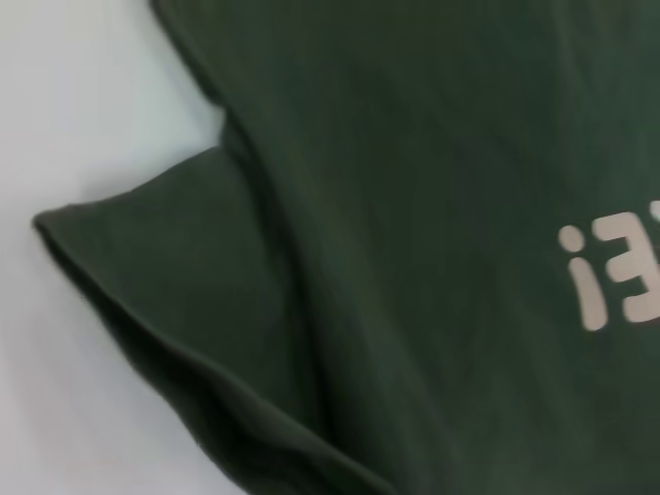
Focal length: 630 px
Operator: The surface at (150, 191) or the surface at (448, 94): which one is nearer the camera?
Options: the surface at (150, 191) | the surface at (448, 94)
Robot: the surface at (150, 191)
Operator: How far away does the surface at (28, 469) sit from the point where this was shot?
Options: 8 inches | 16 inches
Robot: 8 inches
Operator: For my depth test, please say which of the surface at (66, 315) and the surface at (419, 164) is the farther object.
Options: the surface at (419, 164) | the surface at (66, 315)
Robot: the surface at (419, 164)
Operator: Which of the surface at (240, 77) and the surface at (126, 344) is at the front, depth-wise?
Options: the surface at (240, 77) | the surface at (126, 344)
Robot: the surface at (126, 344)
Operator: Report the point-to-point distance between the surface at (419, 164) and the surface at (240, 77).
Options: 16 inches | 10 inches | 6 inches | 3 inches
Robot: 3 inches
